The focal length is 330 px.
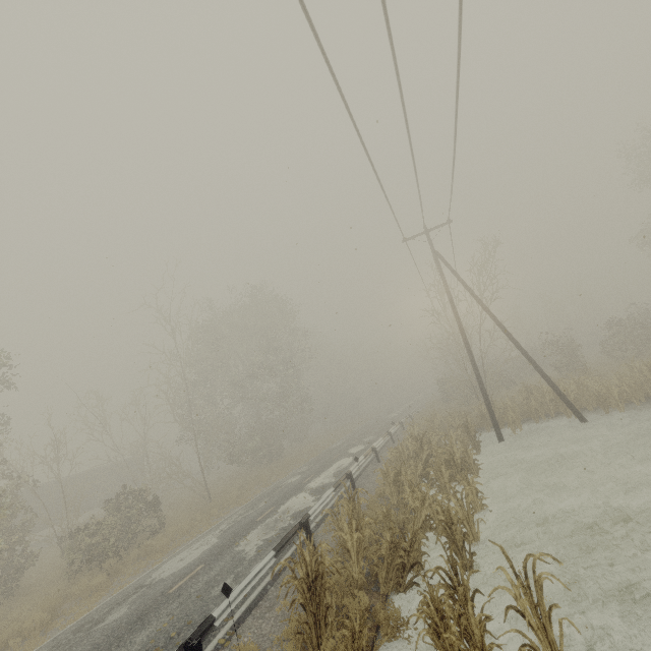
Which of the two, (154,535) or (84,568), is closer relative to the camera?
(84,568)

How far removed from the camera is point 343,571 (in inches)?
305

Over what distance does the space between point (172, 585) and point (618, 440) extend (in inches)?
669

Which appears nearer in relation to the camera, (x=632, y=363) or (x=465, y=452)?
(x=465, y=452)

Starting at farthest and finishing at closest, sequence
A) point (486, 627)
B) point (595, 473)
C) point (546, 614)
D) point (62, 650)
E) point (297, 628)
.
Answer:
point (595, 473) > point (62, 650) > point (297, 628) > point (486, 627) > point (546, 614)

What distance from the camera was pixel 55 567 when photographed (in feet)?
65.0

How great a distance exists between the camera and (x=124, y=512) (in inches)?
733

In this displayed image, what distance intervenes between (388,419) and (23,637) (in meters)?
32.7

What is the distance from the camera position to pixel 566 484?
419 inches

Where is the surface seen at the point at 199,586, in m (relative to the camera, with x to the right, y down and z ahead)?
(-3.92, 8.15, 10.16)

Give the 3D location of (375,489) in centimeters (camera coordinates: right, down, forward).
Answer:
(223, 728, 1443)

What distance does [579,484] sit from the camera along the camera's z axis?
10359mm

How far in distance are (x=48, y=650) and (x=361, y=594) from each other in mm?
9772

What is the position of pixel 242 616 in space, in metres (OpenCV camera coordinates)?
(-2.05, 7.20, 8.05)

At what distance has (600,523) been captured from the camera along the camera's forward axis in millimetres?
8195

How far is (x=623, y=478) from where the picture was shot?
9852mm

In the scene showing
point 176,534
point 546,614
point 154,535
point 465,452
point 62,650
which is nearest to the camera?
point 546,614

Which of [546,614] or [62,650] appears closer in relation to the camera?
[546,614]

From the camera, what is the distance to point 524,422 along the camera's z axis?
749 inches

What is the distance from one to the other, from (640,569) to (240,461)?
27905mm

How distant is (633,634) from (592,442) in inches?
384

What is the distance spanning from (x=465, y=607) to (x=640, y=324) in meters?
30.7
